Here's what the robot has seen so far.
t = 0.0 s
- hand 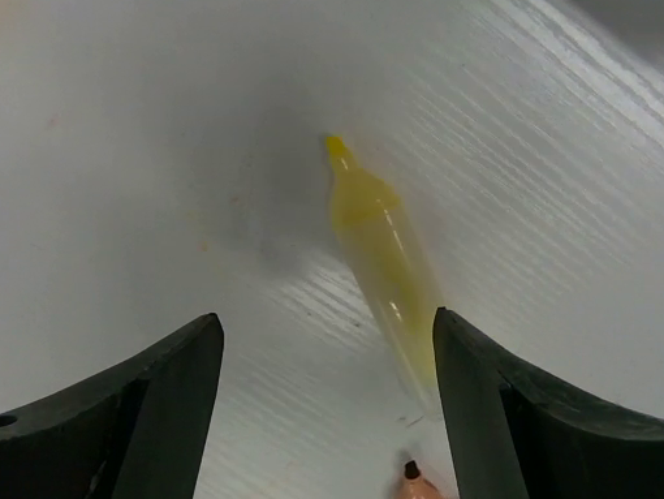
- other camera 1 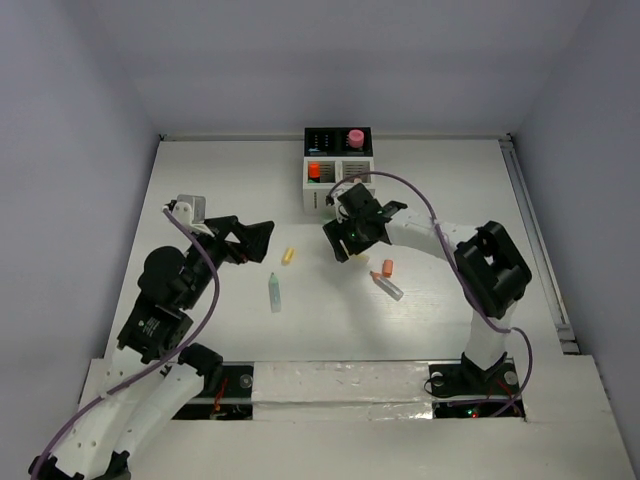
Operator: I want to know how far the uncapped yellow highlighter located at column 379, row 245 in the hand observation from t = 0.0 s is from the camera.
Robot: 16.2 cm
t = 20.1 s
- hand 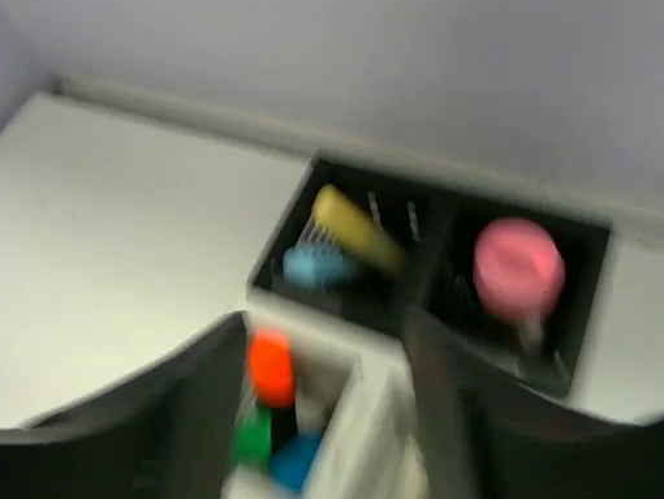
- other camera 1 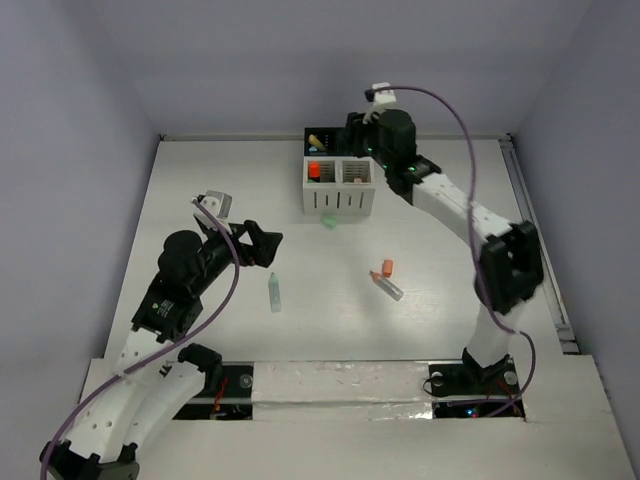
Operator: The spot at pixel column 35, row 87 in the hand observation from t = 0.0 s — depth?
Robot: 17.1 cm
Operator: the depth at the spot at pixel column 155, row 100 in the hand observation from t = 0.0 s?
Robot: 16.7 cm
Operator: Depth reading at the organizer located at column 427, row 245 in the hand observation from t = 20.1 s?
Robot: 29.4 cm
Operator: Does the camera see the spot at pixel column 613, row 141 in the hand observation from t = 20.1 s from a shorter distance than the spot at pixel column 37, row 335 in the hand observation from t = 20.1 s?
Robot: yes
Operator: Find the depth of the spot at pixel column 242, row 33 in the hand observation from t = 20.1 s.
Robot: 46.7 cm
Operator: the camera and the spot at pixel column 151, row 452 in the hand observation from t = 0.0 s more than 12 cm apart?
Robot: no
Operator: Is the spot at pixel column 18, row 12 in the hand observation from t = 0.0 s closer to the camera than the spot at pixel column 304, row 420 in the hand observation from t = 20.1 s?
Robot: yes
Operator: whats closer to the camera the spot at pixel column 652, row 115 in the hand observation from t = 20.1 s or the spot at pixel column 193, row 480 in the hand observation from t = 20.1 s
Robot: the spot at pixel column 193, row 480 in the hand observation from t = 20.1 s
